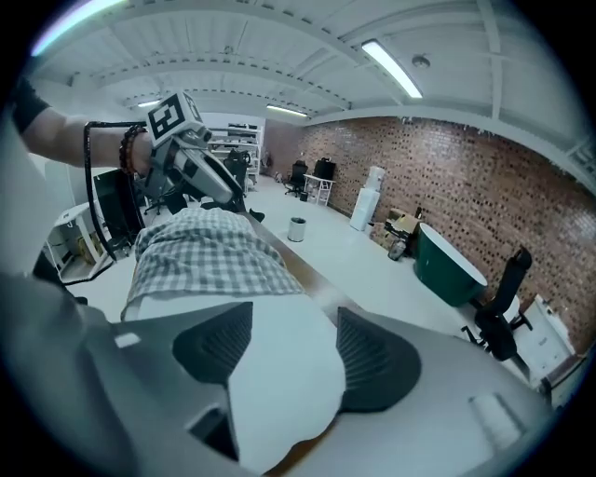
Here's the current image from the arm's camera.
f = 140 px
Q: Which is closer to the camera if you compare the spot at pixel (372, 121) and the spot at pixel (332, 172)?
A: the spot at pixel (372, 121)
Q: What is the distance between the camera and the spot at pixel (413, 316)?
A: 3.6 feet
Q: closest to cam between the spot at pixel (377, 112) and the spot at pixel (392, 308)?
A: the spot at pixel (392, 308)
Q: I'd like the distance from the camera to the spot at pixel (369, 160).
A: 9.1 feet
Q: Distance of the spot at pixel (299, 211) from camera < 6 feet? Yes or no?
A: no
